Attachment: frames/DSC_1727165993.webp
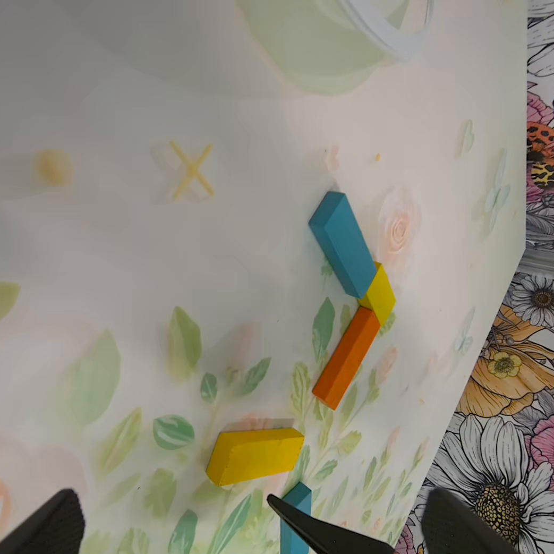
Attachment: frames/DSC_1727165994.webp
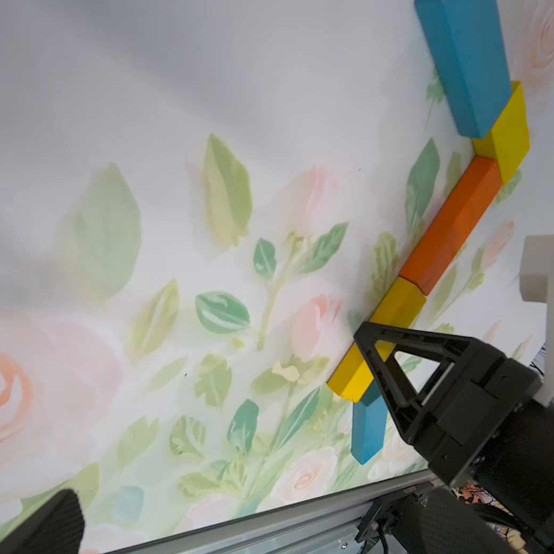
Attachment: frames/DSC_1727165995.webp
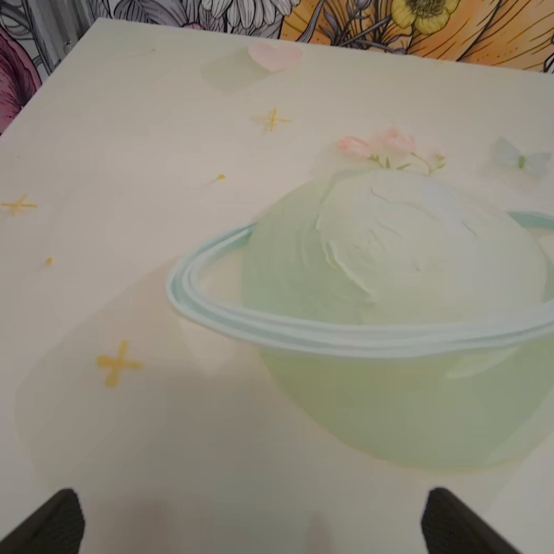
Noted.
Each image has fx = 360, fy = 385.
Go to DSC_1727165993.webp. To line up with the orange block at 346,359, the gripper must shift right.
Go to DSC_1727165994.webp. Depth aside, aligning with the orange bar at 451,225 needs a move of 13 cm right and 3 cm up.
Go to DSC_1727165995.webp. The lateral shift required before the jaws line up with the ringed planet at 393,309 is 8 cm right.
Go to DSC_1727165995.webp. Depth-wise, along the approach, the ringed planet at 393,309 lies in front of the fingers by 12 cm.
